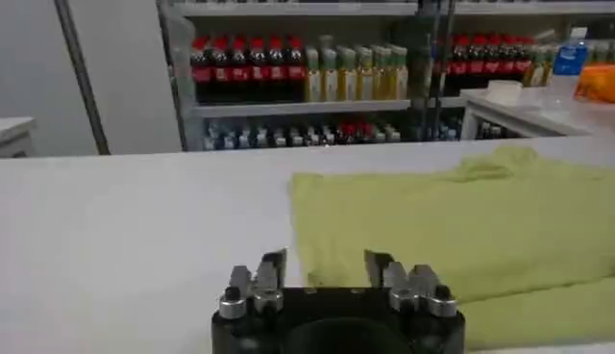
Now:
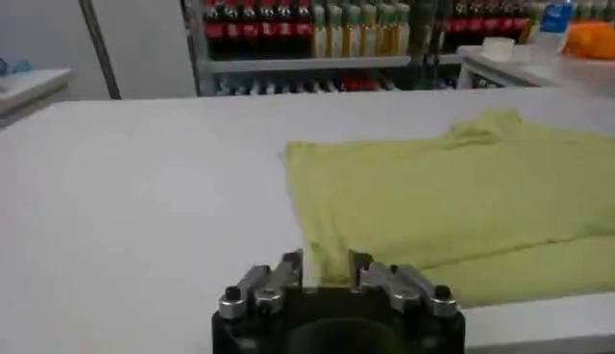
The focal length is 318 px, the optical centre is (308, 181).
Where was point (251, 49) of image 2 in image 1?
[241, 93]
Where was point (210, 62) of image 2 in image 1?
[197, 107]
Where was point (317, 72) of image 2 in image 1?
[312, 116]
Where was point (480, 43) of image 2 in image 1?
[485, 86]
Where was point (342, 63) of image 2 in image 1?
[338, 107]
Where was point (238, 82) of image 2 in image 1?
[228, 127]
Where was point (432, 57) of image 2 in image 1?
[434, 100]
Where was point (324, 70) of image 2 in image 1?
[319, 114]
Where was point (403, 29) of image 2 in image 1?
[400, 72]
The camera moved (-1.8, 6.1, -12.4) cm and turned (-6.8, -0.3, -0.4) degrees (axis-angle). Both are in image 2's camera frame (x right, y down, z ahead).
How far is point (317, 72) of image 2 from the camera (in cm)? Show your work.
Match in image 1: (312, 116)
Lens distortion: small
With the camera's turn undone = (312, 116) rotated by (6.8, 0.3, 0.4) degrees = (314, 76)
Parallax in y = 76 - 72 = 4 px, too small to triangulate
Depth: about 159.3 cm
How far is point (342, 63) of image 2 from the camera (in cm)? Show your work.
Match in image 1: (338, 107)
Lens distortion: small
With the camera's turn undone = (338, 107) rotated by (6.8, 0.3, 0.4) degrees = (341, 66)
Parallax in y = 66 - 63 = 3 px, too small to triangulate
Depth: about 137.1 cm
